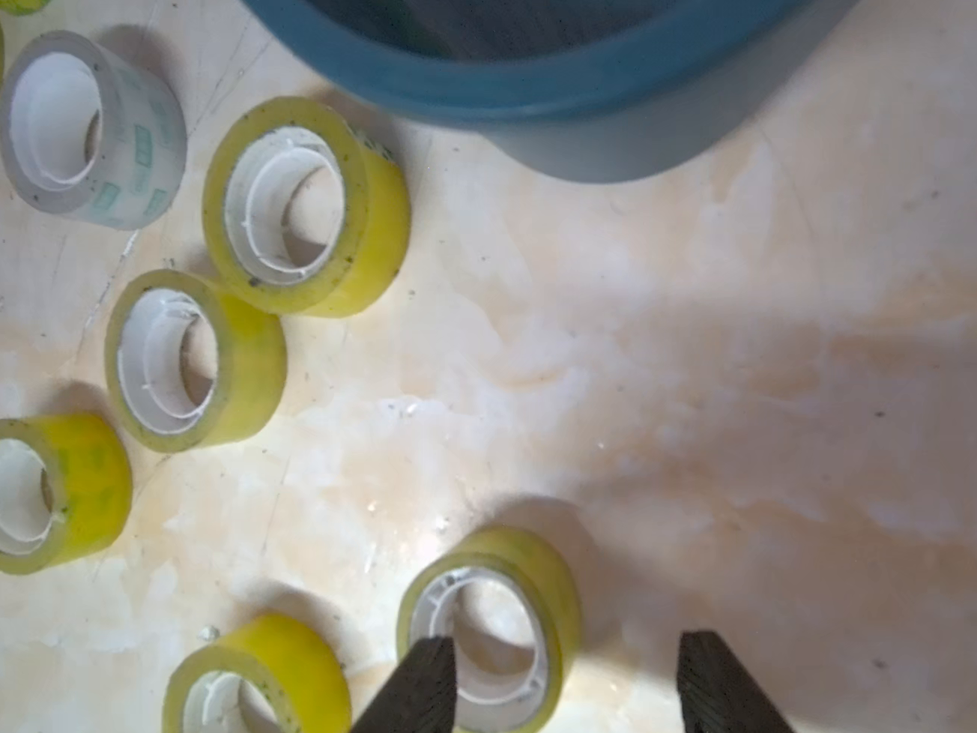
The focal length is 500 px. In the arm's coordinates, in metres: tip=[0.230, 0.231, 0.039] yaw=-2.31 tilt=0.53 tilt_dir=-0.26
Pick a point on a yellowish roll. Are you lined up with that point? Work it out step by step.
Yellowish roll: at (24, 478)
Spot straight below the gripper: (589, 615)
Gap right in the image ≈ -0.187 m
Gap up in the image ≈ 0.023 m
Image right, in the arm's axes = (cos(yaw), sin(yaw)) = (cos(-2.31), sin(-2.31)) = (-0.674, -0.739)
Image up, in the arm's axes = (-sin(yaw), cos(yaw)) = (0.739, -0.674)
Move = gap right · image right + gap up · image up = -0.187 · (-0.674, -0.739) + 0.023 · (0.739, -0.674) = (0.143, 0.123) m
Target = tip + move = (0.230, 0.231) + (0.143, 0.123) = (0.373, 0.354) m
Distance to move = √(0.143² + 0.123²) = 0.189 m
Lined up (within 0.02 m)? 0.189 ≥ 0.02, so no
